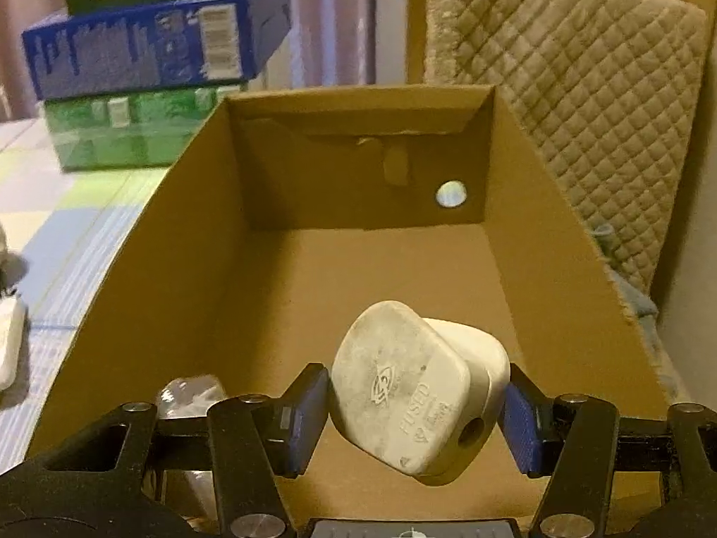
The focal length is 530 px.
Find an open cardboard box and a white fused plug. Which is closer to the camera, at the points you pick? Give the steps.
Open cardboard box: at (146, 241), depth ≈ 24.5 cm
White fused plug: at (417, 396), depth ≈ 11.9 cm
Compare the depths: 11.9 < 24.5
Closer to the camera: white fused plug
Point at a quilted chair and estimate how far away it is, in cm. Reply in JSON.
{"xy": [562, 72], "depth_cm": 67.5}
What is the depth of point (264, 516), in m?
0.059
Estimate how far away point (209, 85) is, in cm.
49.4
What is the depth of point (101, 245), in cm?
43.5
